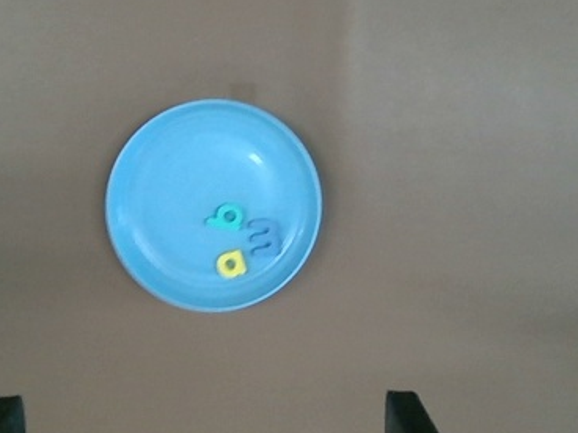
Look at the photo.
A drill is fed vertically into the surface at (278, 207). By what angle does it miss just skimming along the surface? 84°
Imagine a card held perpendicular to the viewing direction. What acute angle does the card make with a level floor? 11°
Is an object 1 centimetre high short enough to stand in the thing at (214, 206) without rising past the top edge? yes
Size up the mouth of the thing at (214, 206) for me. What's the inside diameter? 19 centimetres
